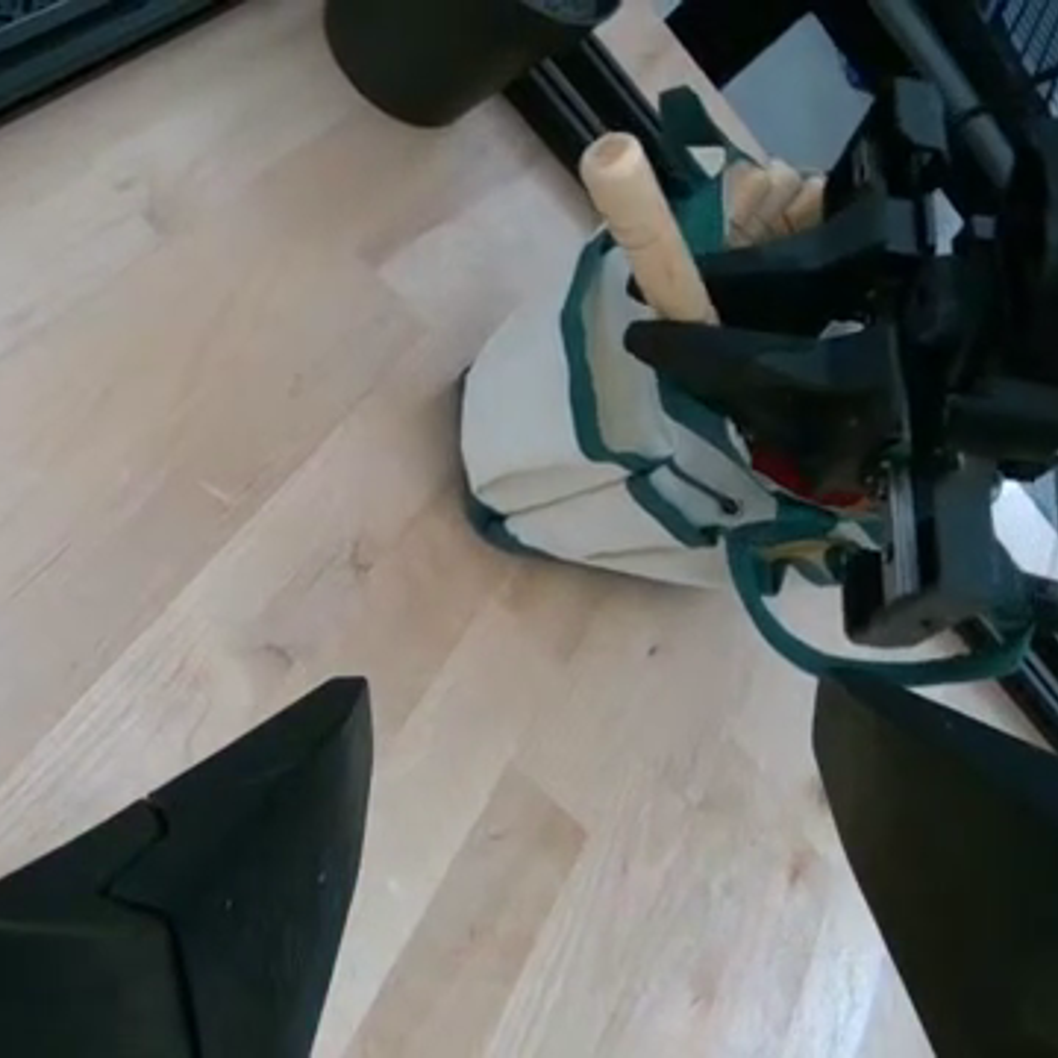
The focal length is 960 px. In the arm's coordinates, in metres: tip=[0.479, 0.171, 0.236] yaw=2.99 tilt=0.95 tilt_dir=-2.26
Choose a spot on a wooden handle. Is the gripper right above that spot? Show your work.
Wooden handle: pixel (615, 166)
Going straight down, the gripper lands at: (85, 866)
Error right in the image ≈ 0.054 m
Error up in the image ≈ 0.153 m
Image right, in the arm's axes = (cos(yaw), sin(yaw)) = (cos(2.99), sin(2.99)) = (-0.989, 0.151)
Image up, in the arm's axes = (-sin(yaw), cos(yaw)) = (-0.151, -0.989)
Move = error right × image right + error up × image up = 0.054 × (-0.989, 0.151) + 0.153 × (-0.151, -0.989) = (-0.077, -0.143) m
Target = tip + move = (0.479, 0.171) + (-0.077, -0.143) = (0.402, 0.028) m
Distance to move = √((-0.077)² + (-0.143)²) = 0.162 m
Lined up (within 0.02 m)? 0.162 ≥ 0.02, so no
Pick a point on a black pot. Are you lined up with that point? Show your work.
Black pot: pixel (430, 54)
Going straight down, the gripper lands at: (85, 866)
Error right in the image ≈ 0.071 m
Error up in the image ≈ 0.331 m
Image right, in the arm's axes = (cos(yaw), sin(yaw)) = (cos(2.99), sin(2.99)) = (-0.989, 0.151)
Image up, in the arm's axes = (-sin(yaw), cos(yaw)) = (-0.151, -0.989)
Move = error right × image right + error up × image up = 0.071 × (-0.989, 0.151) + 0.331 × (-0.151, -0.989) = (-0.120, -0.317) m
Target = tip + move = (0.479, 0.171) + (-0.120, -0.317) = (0.359, -0.146) m
Distance to move = √((-0.120)² + (-0.317)²) = 0.339 m
Lined up (within 0.02 m)? 0.339 ≥ 0.02, so no
